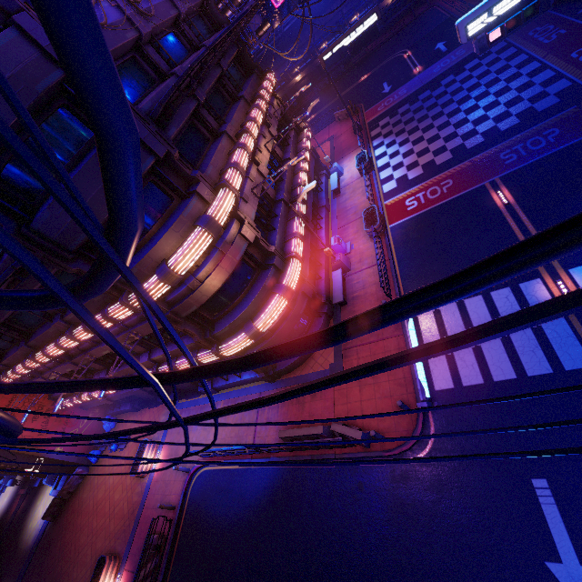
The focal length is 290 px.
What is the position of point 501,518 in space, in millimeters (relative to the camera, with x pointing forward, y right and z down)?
(8750, 6330, 6850)

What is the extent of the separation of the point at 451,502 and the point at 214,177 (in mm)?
15020

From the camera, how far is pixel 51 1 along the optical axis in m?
0.60

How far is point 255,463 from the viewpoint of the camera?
2980 mm

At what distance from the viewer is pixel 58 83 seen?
8.34m

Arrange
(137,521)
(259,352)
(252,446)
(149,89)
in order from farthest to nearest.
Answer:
(137,521) > (149,89) > (252,446) > (259,352)

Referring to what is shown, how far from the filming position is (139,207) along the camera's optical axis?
1040 mm

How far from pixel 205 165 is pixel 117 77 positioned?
13283 millimetres

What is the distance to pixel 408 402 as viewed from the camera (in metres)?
12.0

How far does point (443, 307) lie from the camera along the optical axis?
13508 mm

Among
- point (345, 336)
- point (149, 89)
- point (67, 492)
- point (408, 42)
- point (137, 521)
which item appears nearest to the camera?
point (345, 336)

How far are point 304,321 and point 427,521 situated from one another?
984 centimetres

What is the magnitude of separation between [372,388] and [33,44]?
1637 centimetres

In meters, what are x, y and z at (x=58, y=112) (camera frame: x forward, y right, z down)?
(8.85, -7.07, -5.44)

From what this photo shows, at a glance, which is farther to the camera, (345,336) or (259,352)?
(259,352)

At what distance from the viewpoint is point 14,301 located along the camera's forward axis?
155cm

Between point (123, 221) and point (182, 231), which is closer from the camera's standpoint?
point (123, 221)

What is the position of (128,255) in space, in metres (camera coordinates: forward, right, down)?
(1.22, -0.68, -0.15)

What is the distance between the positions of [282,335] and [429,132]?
62.2ft

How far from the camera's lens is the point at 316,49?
42656 mm

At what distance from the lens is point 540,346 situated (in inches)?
413

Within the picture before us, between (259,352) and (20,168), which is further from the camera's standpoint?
(20,168)

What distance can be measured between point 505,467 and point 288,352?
11937 millimetres
